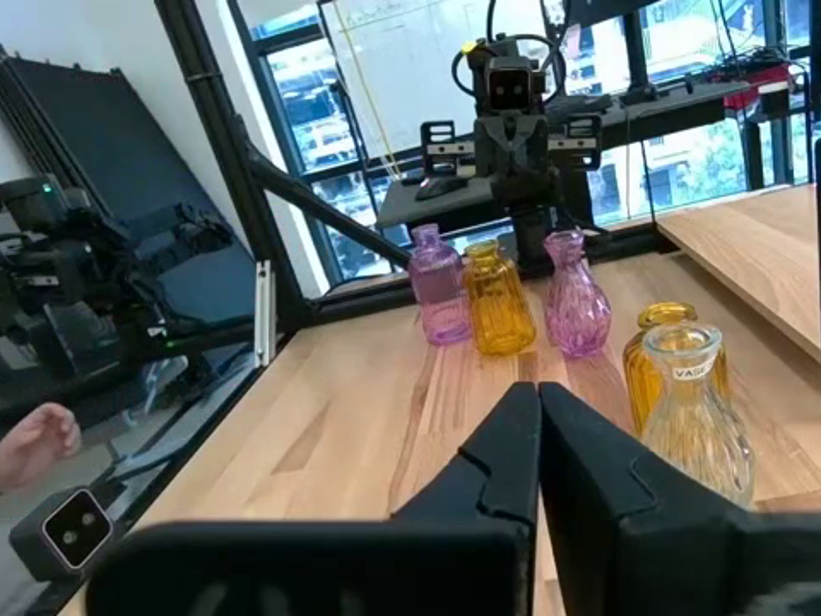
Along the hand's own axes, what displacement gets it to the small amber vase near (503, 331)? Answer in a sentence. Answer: The gripper should go 0.2 inches right, 6.2 inches down and 16.1 inches forward.
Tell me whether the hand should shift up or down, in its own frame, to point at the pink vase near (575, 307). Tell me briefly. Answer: Go down.
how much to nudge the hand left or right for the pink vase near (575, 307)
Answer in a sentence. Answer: The side-to-side move that centers the gripper on the pink vase near (575, 307) is 2.7 inches right.
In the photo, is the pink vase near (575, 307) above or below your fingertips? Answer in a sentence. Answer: In the photo, the pink vase near (575, 307) is above the fingertips.
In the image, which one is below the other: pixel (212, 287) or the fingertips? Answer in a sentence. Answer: The fingertips appear below pixel (212, 287) in the image.
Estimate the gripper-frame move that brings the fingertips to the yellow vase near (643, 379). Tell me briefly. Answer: Move 3.1 inches right, 3.8 inches down and 7.5 inches forward.
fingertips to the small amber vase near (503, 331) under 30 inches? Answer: yep
